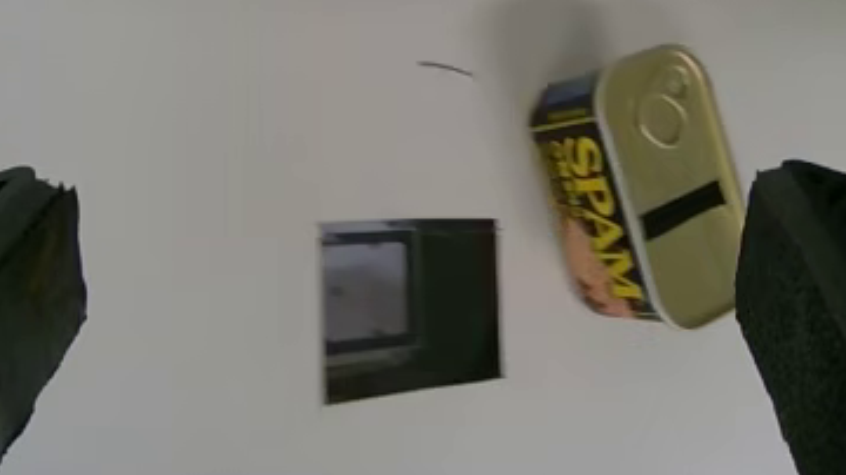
Query: Give your best guess for how wide the tin is. Spell it out.
Result: Seven centimetres.
